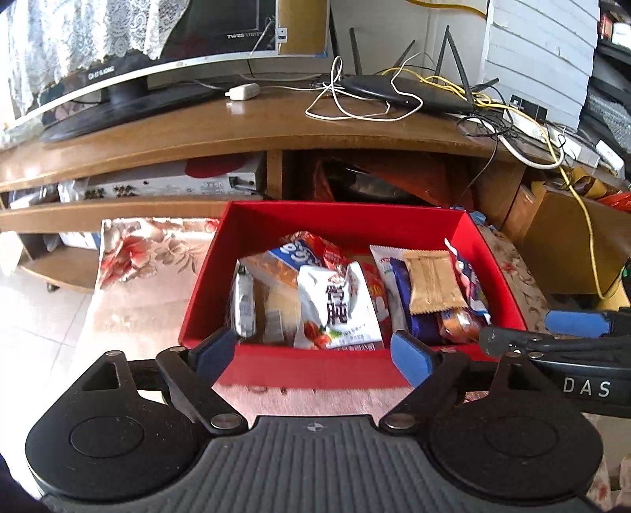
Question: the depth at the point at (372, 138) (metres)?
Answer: 0.321 m

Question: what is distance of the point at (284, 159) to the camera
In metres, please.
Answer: 0.369 m

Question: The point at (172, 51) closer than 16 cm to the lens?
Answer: no

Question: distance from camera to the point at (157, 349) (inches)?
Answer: 9.9 in

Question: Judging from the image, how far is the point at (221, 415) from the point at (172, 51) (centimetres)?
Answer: 58.7 cm

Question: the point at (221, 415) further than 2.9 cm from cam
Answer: yes

